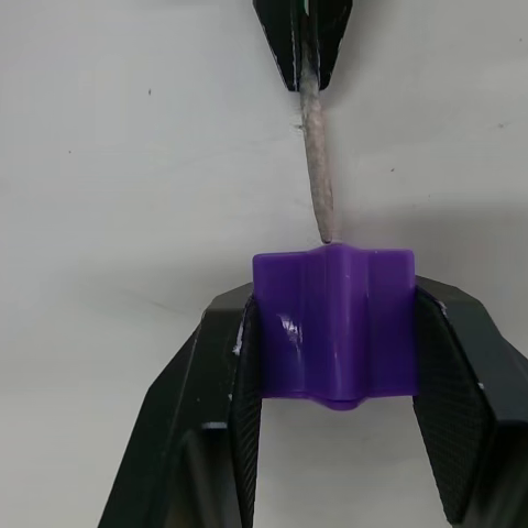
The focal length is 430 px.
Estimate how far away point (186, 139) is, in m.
0.111
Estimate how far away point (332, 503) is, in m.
0.068
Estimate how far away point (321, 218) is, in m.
0.104
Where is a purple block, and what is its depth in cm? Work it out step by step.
Location: (333, 320)
Edges: (333, 243), (336, 409)
Apparent size = sqrt((336 - 333)^2 + (409 - 243)^2) = 166 px
Physical size ≈ 2.9 cm
Depth = focal length * physical size / apparent size = 430 * 2.9 / 166 = 7.5 cm
